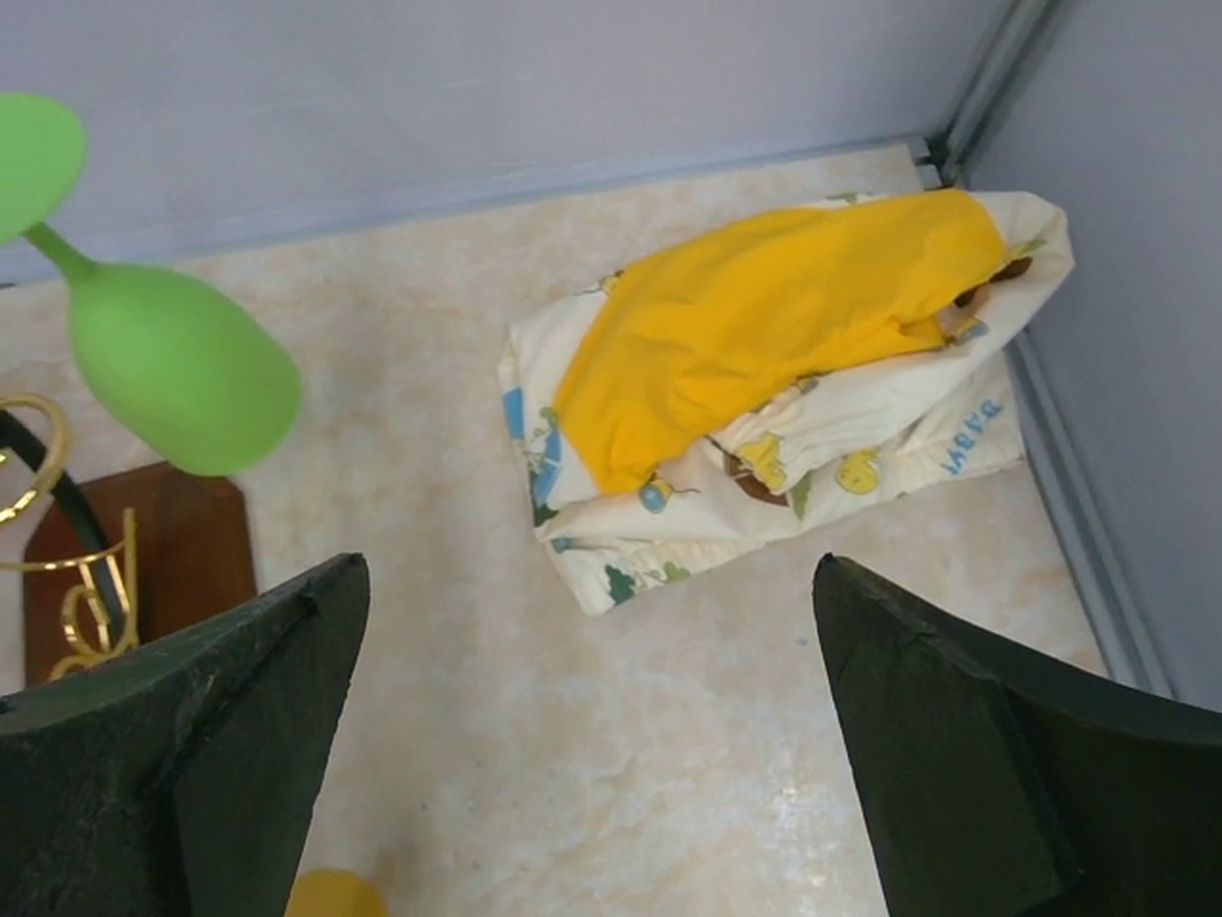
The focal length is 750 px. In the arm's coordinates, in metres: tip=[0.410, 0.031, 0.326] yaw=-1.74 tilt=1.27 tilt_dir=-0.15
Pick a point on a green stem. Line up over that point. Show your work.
Green stem: pixel (73, 266)
Where the gripper would land: (619, 703)
Error right in the picture ≈ -0.211 m
Error up in the picture ≈ 0.144 m
Picture right, in the arm's axes = (cos(yaw), sin(yaw)) = (cos(-1.74), sin(-1.74)) = (-0.168, -0.986)
Picture up, in the arm's axes = (-sin(yaw), cos(yaw)) = (0.986, -0.168)
Move = error right · picture right + error up · picture up = -0.211 · (-0.168, -0.986) + 0.144 · (0.986, -0.168) = (0.177, 0.184) m
Goal = tip + move = (0.410, 0.031) + (0.177, 0.184) = (0.587, 0.215) m
Distance to move = √(0.177² + 0.184²) = 0.255 m
Lined up already (within 0.02 m)? 0.255 ≥ 0.02, so no
